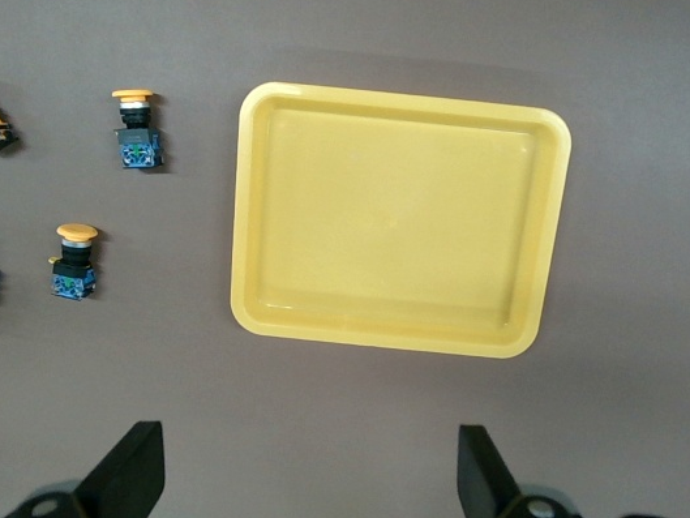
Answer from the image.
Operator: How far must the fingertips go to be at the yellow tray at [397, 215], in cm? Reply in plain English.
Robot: The yellow tray at [397, 215] is located 40cm from the end effector's fingertips.
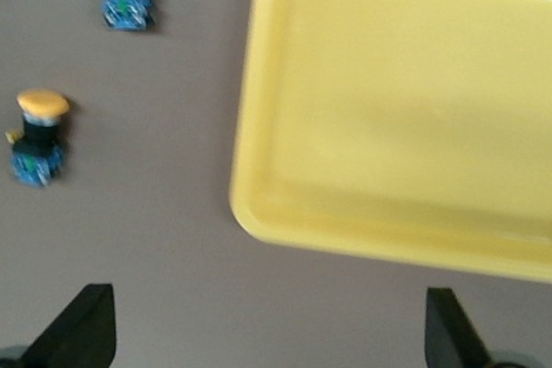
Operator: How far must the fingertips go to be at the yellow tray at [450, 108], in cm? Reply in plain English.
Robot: The yellow tray at [450, 108] is located 33cm from the end effector's fingertips.
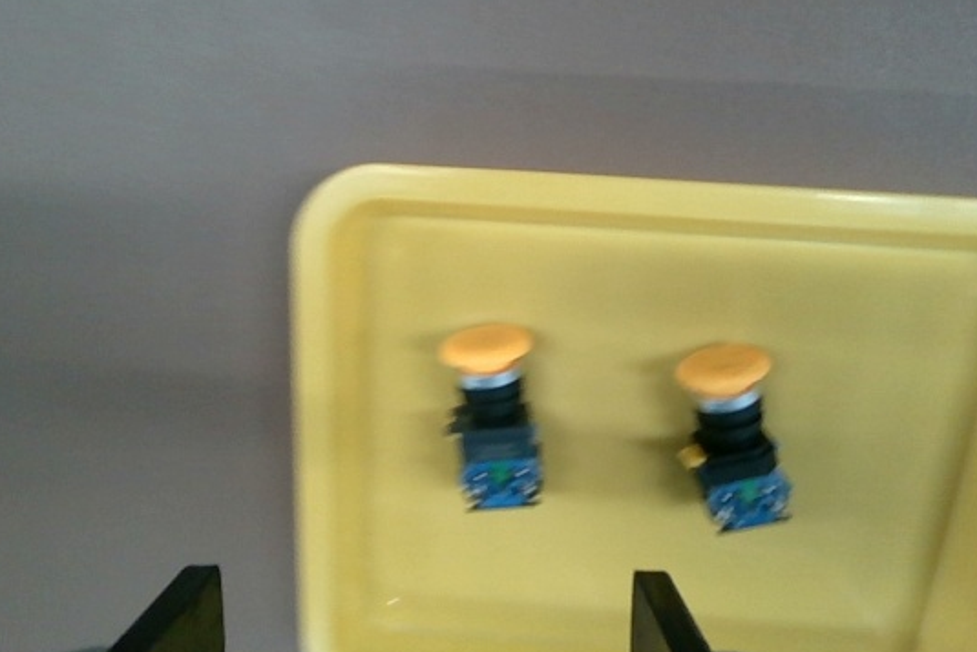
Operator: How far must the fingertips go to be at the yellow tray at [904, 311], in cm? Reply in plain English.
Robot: The yellow tray at [904, 311] is located 26cm from the end effector's fingertips.
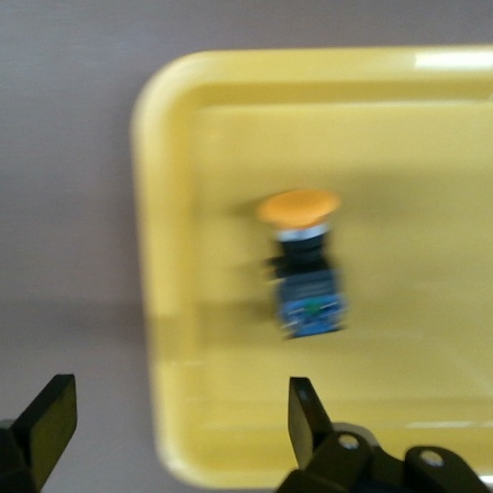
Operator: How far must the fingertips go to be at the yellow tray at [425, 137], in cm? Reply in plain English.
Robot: The yellow tray at [425, 137] is located 18cm from the end effector's fingertips.
